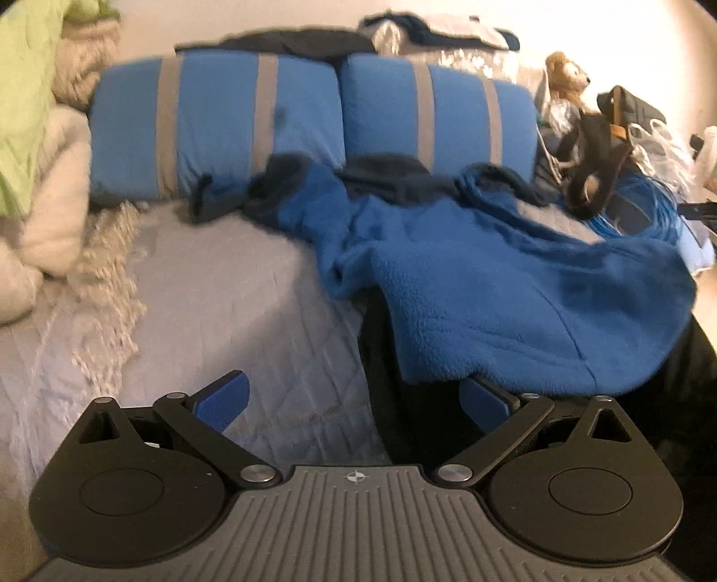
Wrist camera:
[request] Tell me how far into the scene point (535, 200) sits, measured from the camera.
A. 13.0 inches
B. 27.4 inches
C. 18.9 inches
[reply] B
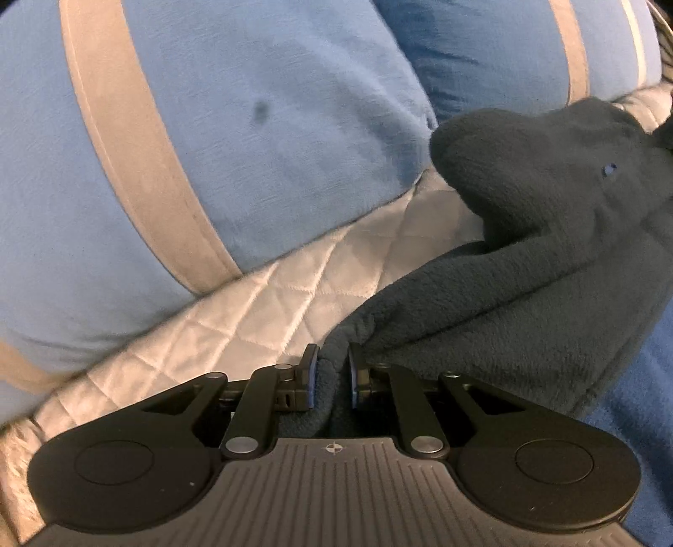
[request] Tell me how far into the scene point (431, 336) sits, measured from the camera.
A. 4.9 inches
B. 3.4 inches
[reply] A
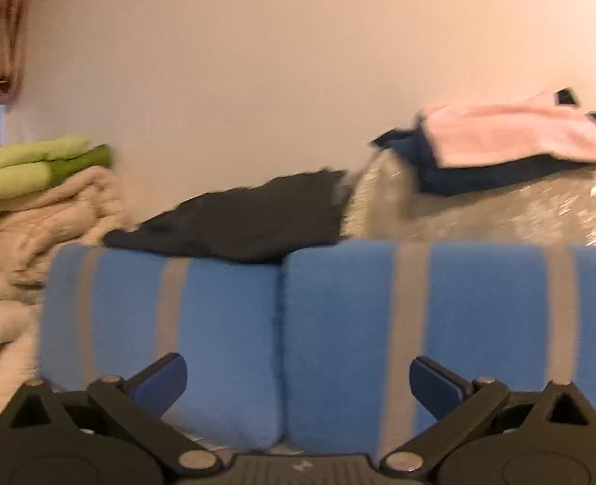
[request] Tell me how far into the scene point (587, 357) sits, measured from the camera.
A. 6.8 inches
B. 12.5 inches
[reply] B
